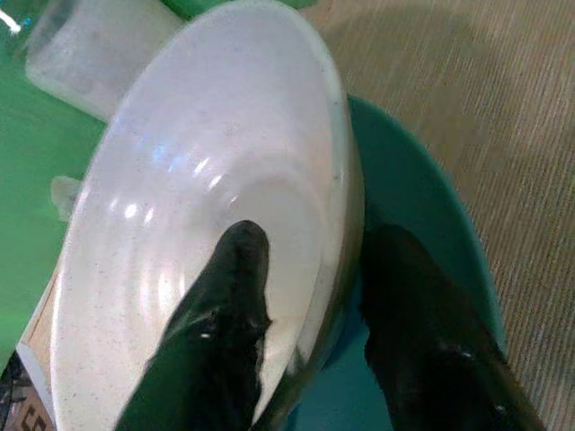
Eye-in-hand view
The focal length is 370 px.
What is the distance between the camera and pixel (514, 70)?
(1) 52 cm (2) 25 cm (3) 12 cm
(3)

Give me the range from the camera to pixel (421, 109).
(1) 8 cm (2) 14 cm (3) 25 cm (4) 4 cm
(2)

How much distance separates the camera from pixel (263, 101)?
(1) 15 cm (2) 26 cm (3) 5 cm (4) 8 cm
(1)

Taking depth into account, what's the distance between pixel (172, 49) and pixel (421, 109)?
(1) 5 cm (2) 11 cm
(2)

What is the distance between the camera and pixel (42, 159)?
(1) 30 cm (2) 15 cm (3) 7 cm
(1)

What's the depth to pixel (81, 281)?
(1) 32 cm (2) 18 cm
(2)

